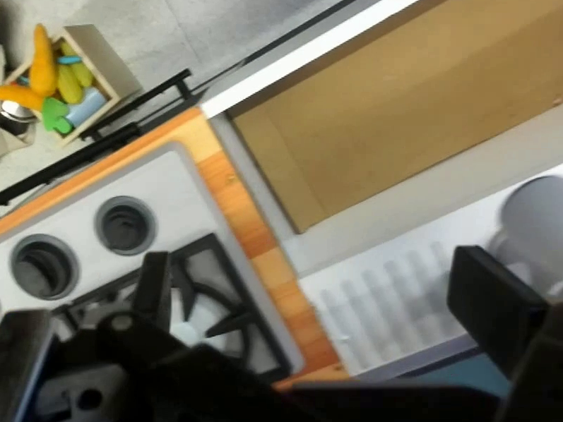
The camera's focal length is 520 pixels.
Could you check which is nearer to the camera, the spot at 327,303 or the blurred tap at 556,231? the blurred tap at 556,231
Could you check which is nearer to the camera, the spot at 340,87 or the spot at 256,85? the spot at 256,85
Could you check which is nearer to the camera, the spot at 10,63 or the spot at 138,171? the spot at 138,171
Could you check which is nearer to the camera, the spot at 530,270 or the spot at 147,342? the spot at 147,342
